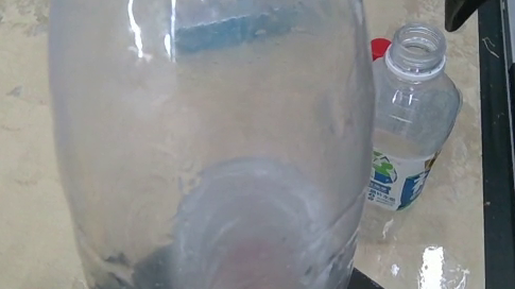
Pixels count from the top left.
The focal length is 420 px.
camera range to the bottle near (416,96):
8.8 inches
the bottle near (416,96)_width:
1.8 inches
